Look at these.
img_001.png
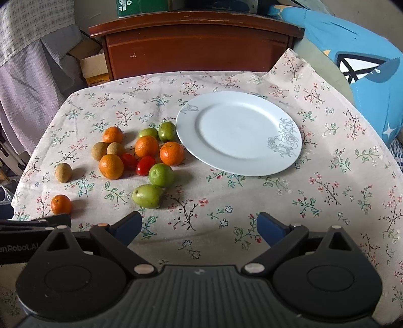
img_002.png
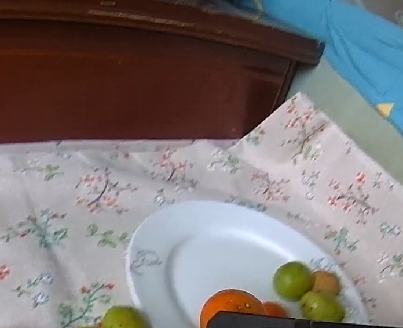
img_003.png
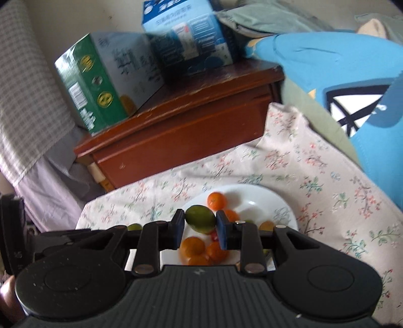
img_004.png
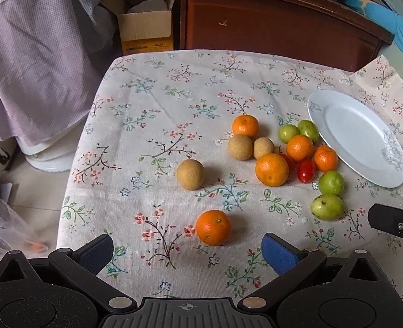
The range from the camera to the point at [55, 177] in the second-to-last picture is 49.7 centimeters.
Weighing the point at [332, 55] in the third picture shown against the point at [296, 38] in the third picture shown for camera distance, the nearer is the point at [332, 55] in the third picture shown.
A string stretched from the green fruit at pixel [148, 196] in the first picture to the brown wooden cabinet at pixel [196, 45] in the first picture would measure 35.0 centimeters.
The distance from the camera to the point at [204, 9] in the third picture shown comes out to 36.9 centimeters.
